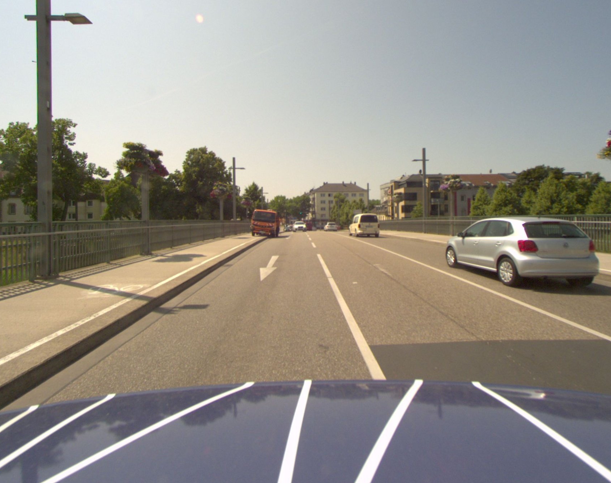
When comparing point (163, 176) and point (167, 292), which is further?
point (163, 176)

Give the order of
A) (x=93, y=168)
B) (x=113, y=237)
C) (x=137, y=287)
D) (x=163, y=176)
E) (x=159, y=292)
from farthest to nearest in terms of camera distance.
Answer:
1. (x=93, y=168)
2. (x=163, y=176)
3. (x=113, y=237)
4. (x=137, y=287)
5. (x=159, y=292)

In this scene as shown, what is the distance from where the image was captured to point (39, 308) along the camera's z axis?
5.85 meters

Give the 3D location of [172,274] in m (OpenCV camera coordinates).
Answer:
(-3.63, 0.87, 9.06)

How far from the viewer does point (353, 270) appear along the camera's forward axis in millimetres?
9815

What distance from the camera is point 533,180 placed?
59012 millimetres

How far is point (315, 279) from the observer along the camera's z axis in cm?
859

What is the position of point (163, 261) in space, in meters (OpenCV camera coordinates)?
(-4.97, 0.68, 11.58)

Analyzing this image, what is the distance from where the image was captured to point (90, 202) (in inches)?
2767

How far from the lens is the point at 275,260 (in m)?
12.4

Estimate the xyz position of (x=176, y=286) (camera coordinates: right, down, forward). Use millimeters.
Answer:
(-2947, 1005, 7559)

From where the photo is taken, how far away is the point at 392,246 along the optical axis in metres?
17.1

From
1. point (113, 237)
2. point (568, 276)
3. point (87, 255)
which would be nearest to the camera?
point (568, 276)

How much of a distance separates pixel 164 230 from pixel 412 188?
213 feet

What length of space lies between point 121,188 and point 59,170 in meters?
9.13

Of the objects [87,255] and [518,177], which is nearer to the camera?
[87,255]

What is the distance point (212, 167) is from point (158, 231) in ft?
164

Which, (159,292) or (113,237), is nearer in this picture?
(159,292)

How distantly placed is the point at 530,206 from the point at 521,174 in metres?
10.5

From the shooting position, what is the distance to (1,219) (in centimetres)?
6413

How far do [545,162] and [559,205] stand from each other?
58.7ft

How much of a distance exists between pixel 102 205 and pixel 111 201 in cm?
1518

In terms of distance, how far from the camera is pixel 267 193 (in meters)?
51.5
